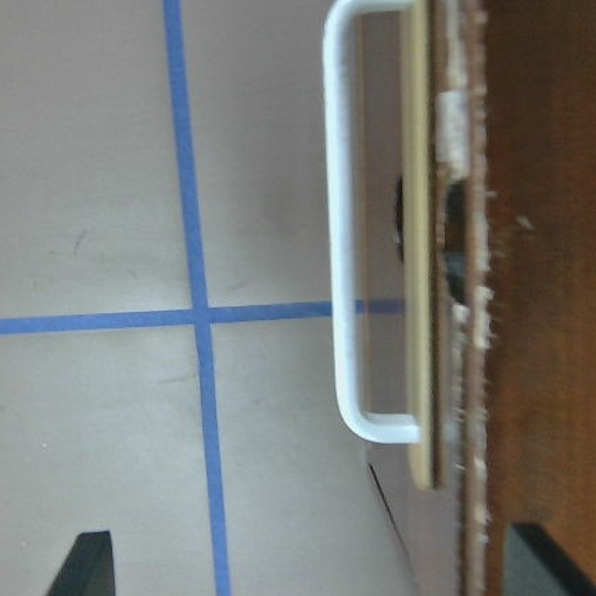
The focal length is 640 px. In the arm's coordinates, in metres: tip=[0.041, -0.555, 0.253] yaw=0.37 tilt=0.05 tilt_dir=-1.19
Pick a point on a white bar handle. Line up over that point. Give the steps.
White bar handle: at (372, 426)
Where the gripper would land: (276, 340)
Offset right in the image ≈ 0.033 m
Offset up in the image ≈ -0.002 m
Image right, in the arm's axes = (cos(yaw), sin(yaw)) = (cos(0.37), sin(0.37)) = (0.932, 0.362)
Image up, in the arm's axes = (-sin(yaw), cos(yaw)) = (-0.362, 0.932)
Move = offset right * image right + offset up * image up = 0.033 * (0.932, 0.362) + (-0.002) * (-0.362, 0.932) = (0.031, 0.010) m
Target = tip + move = (0.041, -0.555) + (0.031, 0.010) = (0.072, -0.545) m
Length of the move = sqrt(0.031^2 + 0.010^2) = 0.033 m
Lined up before the move (within 0.02 m)? 0.033 >= 0.02, so no
